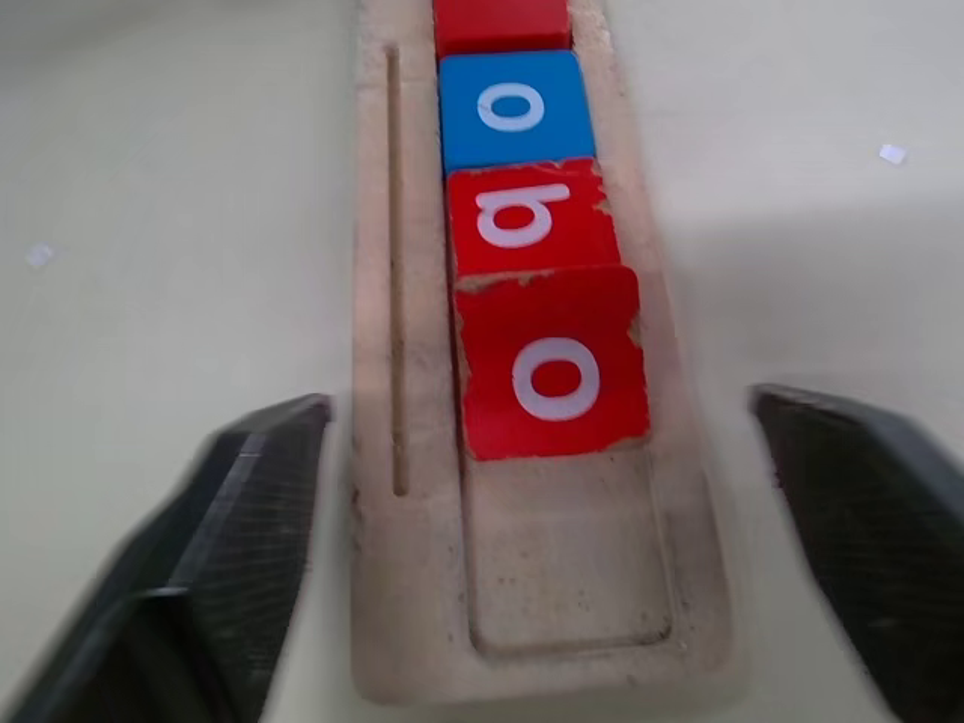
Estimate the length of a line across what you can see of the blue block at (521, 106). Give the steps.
Actual span ~ 3.1 cm
Endpoints: (441, 115), (586, 99)
Span in pixels = sqrt((586 - 441)**2 + (115 - 99)**2) = 146 px
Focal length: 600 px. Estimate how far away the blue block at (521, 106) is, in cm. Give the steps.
Distance = focal length * actual span / span in pixels = 600 * 3.1 / 146 = 12.7 cm
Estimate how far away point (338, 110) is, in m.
0.135
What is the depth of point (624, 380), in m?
0.096
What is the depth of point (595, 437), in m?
0.096
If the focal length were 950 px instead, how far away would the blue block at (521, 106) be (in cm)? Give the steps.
Distance = focal length * actual span / span in pixels = 950 * 3.1 / 146 = 20.2 cm
